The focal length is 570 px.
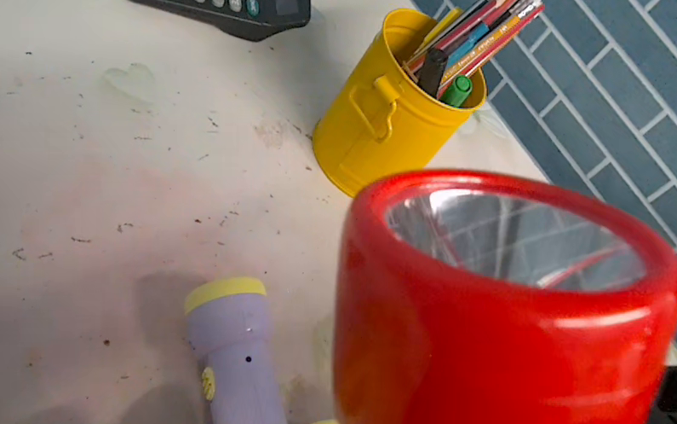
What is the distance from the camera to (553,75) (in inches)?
25.72

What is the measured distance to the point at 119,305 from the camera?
33.7 centimetres

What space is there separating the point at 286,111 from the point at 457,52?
0.503 feet

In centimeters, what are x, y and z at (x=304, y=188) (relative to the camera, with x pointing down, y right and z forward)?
(-1.7, -2.3, 45.0)

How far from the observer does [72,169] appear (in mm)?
368

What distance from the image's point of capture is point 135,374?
12.69 inches

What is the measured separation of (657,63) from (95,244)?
55.2cm

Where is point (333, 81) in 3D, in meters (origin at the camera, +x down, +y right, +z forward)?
(-0.112, -0.001, 0.535)

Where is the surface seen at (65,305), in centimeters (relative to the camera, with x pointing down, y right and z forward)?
(4.6, -14.1, 32.5)

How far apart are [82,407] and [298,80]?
0.30m

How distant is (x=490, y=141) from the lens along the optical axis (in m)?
0.62

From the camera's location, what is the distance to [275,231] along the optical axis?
0.41m

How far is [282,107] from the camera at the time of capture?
1.589 ft

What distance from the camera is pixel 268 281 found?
0.39m

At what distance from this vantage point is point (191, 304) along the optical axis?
1.063ft
